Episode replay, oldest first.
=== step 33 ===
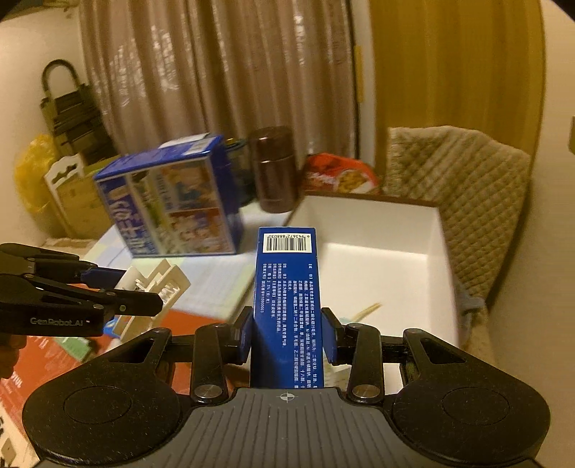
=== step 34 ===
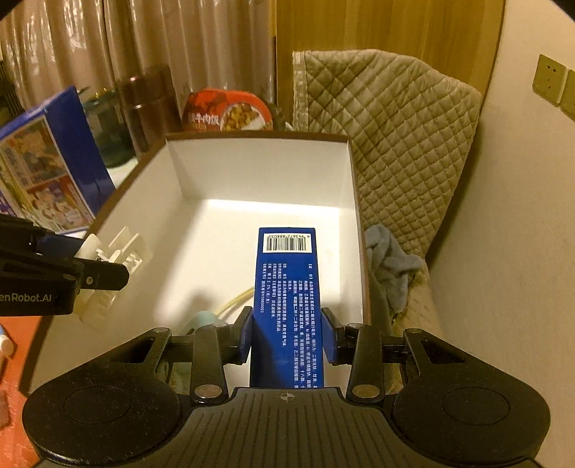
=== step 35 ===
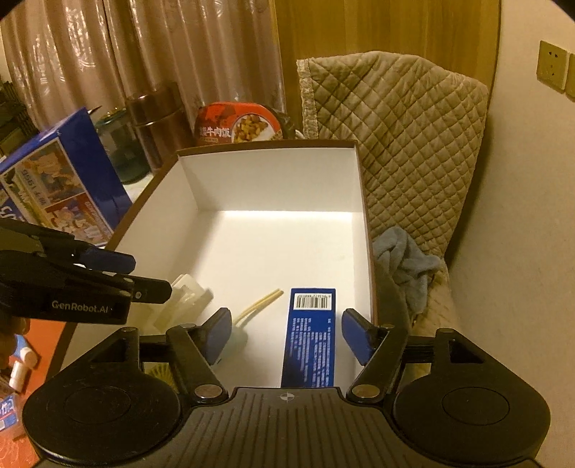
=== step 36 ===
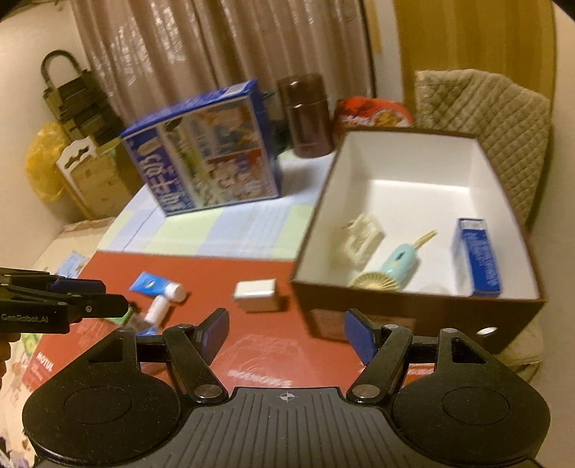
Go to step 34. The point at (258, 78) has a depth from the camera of 117.9 cm.
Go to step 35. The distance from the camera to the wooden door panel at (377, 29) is 36.7 cm.
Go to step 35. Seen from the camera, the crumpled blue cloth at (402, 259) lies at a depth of 57.4 cm.
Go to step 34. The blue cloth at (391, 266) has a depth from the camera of 57.8 cm.
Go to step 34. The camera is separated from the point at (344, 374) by 20.7 cm.
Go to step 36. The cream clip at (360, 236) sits 37.0 cm from the camera.
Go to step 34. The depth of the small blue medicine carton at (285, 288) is 14.2 cm.
